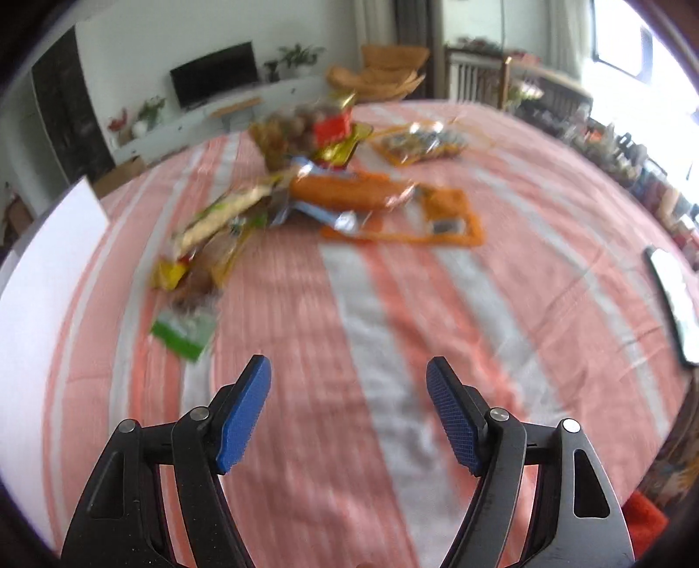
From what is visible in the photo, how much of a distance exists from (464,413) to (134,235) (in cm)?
41.5

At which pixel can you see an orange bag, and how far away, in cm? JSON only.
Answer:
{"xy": [350, 189], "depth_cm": 22.6}

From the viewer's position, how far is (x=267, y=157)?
26.5 cm

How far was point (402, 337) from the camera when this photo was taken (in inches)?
6.38

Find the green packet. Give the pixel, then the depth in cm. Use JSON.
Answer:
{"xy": [184, 331], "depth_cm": 18.0}

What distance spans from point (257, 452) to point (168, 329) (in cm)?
12.4

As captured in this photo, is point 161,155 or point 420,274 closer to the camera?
point 420,274

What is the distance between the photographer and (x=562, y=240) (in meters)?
0.202

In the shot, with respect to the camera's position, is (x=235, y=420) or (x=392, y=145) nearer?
(x=235, y=420)

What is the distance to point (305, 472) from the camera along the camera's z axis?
11.7 cm

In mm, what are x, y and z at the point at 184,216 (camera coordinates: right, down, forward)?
(-206, -93, 290)

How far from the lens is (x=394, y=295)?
0.600 feet

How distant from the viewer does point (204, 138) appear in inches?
84.60

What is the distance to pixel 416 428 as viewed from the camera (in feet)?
0.416

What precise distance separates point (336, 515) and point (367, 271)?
162mm

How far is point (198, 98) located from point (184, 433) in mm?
3096

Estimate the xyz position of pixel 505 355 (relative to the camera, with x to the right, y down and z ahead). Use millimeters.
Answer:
(100, 41, 145)

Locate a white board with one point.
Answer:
(39, 279)

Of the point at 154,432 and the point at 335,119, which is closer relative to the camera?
the point at 154,432

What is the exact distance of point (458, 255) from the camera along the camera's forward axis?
200mm
